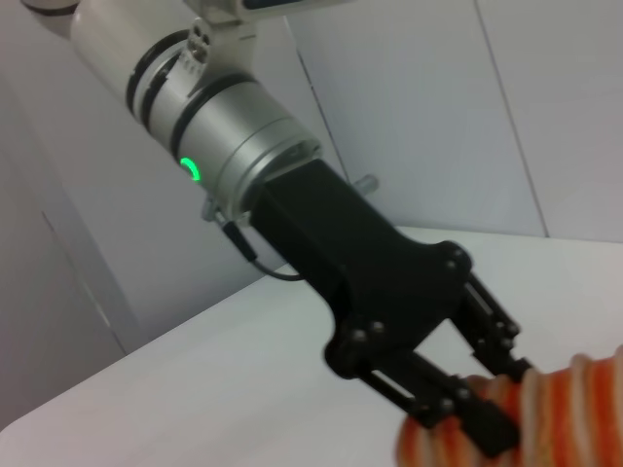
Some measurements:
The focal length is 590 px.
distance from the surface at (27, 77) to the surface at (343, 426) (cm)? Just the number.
65.9
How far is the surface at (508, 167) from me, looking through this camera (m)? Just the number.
0.637
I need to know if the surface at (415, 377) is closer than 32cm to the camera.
yes
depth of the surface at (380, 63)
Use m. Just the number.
0.762
